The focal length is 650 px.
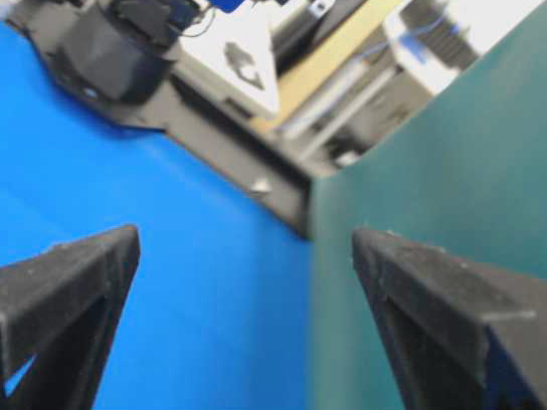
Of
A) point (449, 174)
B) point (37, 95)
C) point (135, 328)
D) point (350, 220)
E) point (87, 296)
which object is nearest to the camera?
point (87, 296)

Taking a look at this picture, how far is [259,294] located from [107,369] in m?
0.246

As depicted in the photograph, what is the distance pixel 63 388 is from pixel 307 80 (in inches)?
96.68

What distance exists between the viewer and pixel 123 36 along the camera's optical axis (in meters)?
0.708

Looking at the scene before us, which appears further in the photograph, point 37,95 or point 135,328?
point 37,95

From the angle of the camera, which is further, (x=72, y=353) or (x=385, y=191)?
(x=385, y=191)

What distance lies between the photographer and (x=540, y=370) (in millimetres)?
80

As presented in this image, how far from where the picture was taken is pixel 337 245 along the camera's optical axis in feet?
2.868

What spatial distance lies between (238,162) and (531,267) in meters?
0.427

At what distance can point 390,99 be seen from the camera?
311.5cm

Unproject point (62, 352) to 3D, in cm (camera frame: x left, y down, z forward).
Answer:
(4.0, 2.8, 12.4)

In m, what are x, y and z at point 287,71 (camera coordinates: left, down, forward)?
(-0.053, -0.523, 2.567)

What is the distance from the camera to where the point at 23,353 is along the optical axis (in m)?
0.097

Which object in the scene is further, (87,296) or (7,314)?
(87,296)

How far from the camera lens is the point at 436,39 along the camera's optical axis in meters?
2.414

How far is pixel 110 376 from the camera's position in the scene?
538 mm

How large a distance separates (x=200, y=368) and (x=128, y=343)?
0.082 metres

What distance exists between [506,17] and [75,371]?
2.956 m

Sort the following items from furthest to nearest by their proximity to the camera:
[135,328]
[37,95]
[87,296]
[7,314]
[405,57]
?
[405,57] > [37,95] > [135,328] > [87,296] > [7,314]

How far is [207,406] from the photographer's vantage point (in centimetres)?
59.7

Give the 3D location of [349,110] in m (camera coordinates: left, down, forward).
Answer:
(-0.282, -0.354, 2.435)

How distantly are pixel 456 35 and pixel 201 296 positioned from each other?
6.560 feet

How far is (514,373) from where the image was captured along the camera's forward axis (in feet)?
0.268
